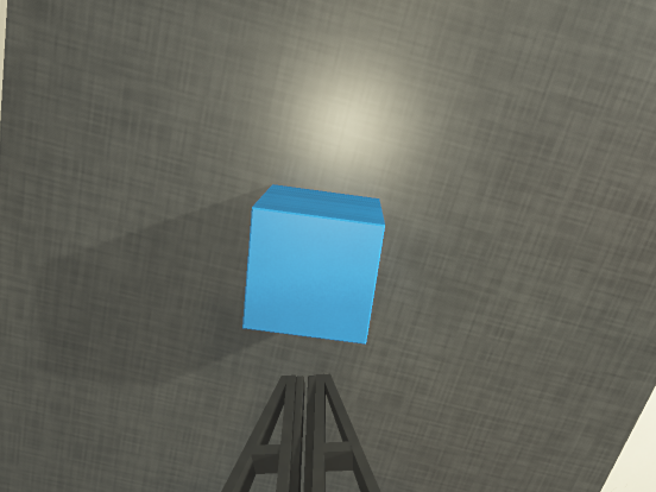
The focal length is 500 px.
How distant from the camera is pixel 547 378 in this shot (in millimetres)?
245

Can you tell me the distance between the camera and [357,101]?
0.696ft

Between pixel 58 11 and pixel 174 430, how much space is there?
0.20 meters

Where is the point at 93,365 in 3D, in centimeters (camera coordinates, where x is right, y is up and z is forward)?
(-11.8, -6.0, 25.6)

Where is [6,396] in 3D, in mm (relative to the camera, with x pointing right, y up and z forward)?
(-165, -77, 264)

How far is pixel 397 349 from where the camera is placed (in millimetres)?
245

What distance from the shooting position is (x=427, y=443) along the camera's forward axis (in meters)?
0.26

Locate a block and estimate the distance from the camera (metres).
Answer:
(313, 263), 0.184 metres

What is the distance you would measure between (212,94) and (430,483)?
0.22 metres

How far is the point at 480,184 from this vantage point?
8.64 inches

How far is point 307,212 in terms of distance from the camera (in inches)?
7.18

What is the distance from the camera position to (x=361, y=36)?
20.5 centimetres

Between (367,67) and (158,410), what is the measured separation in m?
0.20

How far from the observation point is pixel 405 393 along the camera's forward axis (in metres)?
0.25

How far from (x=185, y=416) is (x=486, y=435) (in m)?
0.16
